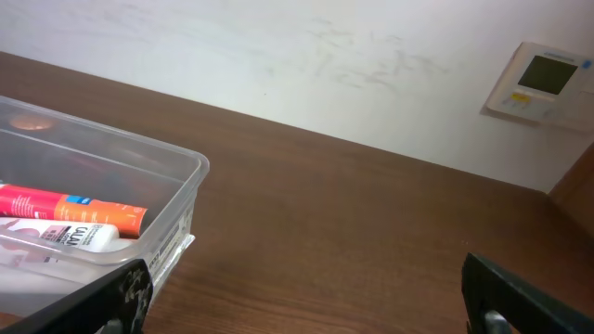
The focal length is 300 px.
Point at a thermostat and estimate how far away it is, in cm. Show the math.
Location: (543, 78)
Endpoints: (503, 74), (577, 93)
Span in pixels = √((577 - 503)² + (93 - 74)²) = 76 px
Real span ≈ 14.7 cm
Depth = focal length · real span / span in pixels = 300 · 14.7 / 76 = 58.0 cm
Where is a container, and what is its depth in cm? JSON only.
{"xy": [69, 156], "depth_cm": 28.3}
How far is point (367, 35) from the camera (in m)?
0.537
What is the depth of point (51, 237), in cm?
23.5
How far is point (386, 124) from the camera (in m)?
0.614
